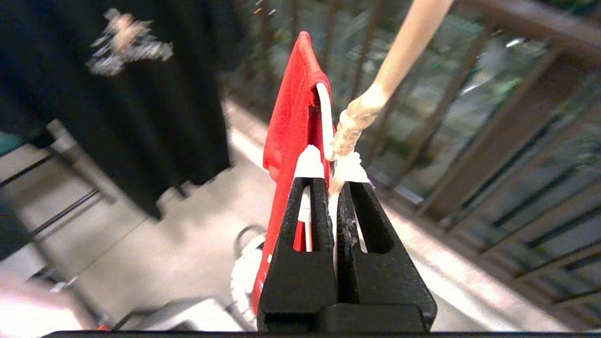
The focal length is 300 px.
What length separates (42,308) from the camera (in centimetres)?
36.3

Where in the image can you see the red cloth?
[291, 117]

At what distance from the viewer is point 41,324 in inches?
14.06
